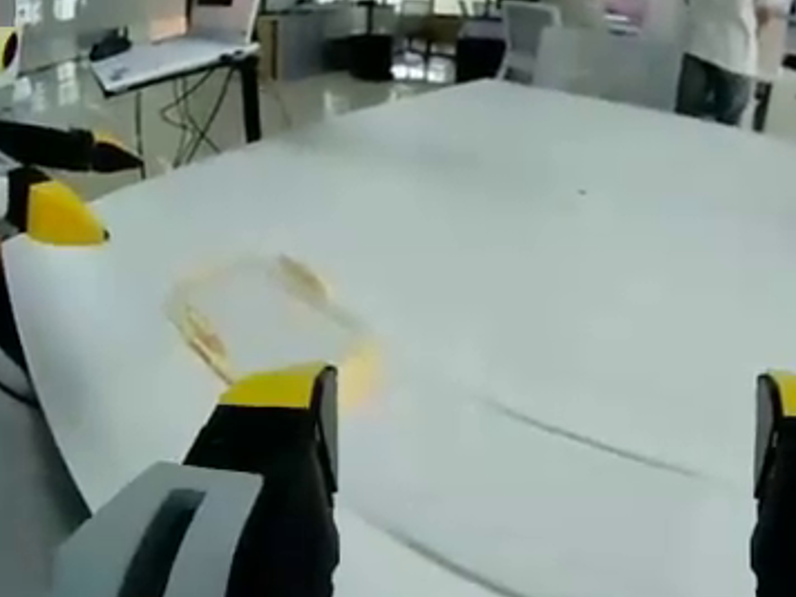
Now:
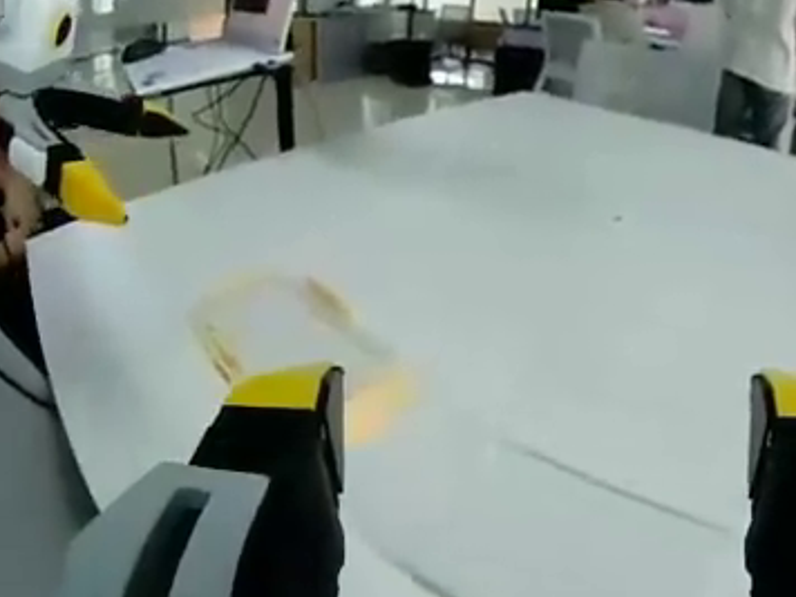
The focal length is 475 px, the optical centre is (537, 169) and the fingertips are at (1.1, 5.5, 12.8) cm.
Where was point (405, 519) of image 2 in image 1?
[394, 488]
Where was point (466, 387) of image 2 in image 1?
[445, 356]
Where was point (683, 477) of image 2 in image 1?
[667, 431]
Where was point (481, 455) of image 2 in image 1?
[463, 421]
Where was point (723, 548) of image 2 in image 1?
[711, 497]
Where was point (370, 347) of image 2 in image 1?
[346, 321]
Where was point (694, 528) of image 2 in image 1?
[682, 479]
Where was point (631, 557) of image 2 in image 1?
[623, 510]
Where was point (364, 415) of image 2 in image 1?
[349, 387]
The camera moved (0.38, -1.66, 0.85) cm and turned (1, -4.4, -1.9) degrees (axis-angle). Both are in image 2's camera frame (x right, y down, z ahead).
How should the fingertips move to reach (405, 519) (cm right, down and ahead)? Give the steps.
In image 1: (394, 488)
Lens distortion: too large to triangulate
Depth by eye ≈ 19.1 cm
Right of the camera ≈ -6.9 cm
Down from the camera ≈ 18.3 cm
Offset = (right, down, depth) - fingertips = (-6.9, 18.3, 19.1) - (1.1, 5.5, 12.8) = (-8.0, 12.8, 6.3) cm
Between the fingers? no
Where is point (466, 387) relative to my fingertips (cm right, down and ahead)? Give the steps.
In image 1: (445, 356)
Lens distortion: too large to triangulate
Depth by eye ≈ 29.4 cm
Right of the camera ≈ -4.8 cm
Down from the camera ≈ 14.8 cm
Offset = (right, down, depth) - fingertips = (-4.8, 14.8, 29.4) - (1.1, 5.5, 12.8) = (-5.9, 9.3, 16.6) cm
Between the fingers? no
